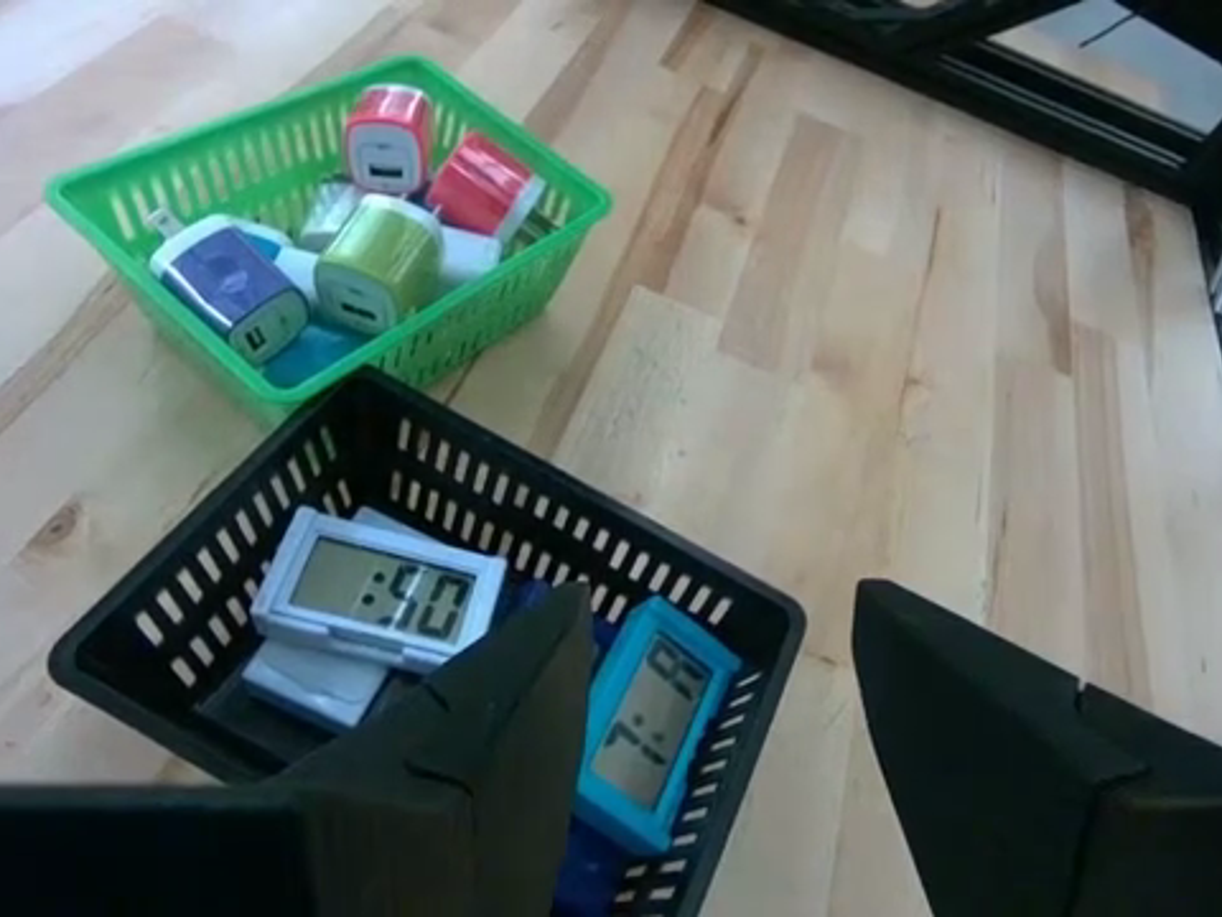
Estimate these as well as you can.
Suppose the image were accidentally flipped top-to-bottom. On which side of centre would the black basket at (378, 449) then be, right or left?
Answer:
left
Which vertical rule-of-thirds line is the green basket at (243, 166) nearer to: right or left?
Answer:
left
